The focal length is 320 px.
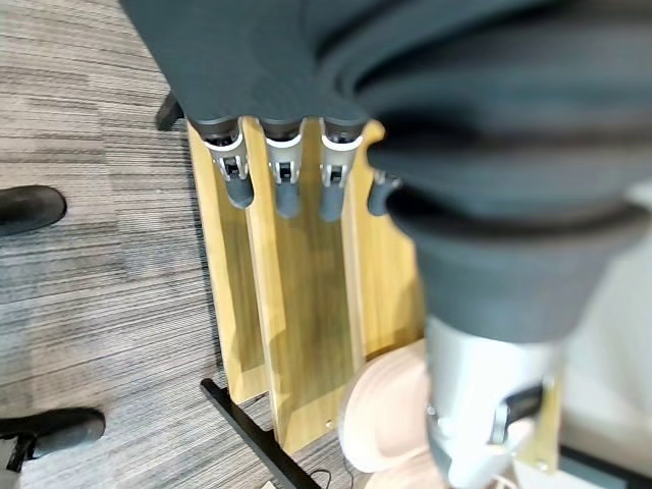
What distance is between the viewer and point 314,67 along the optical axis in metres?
0.062

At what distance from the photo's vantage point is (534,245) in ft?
0.169

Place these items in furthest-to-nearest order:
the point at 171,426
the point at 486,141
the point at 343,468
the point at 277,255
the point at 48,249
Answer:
the point at 343,468, the point at 171,426, the point at 48,249, the point at 277,255, the point at 486,141

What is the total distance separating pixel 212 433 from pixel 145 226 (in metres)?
0.443

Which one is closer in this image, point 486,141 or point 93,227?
point 486,141

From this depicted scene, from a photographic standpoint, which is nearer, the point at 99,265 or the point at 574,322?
the point at 574,322

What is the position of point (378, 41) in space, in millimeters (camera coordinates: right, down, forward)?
(7, -35, 50)

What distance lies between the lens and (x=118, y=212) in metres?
0.545

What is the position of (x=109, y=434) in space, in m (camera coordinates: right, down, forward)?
(-0.392, 0.298, 0.558)

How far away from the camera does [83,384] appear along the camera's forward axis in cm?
53.1

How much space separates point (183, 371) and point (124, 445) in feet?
0.498

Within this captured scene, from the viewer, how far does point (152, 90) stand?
1.835ft

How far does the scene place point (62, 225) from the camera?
503mm

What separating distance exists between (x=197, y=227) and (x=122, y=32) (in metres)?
0.343

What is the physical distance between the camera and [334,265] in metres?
0.478

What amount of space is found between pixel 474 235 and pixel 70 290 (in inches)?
25.36

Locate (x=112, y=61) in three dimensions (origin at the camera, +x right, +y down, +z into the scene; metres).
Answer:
(-0.364, -0.337, 0.522)

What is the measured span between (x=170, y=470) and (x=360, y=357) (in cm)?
57.7

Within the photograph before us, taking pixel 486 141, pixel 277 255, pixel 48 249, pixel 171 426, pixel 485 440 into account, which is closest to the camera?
pixel 486 141

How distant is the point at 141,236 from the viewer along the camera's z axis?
0.569 m

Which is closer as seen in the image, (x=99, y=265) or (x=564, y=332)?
(x=564, y=332)

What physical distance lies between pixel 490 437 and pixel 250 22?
0.102 m

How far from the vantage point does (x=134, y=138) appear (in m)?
0.549
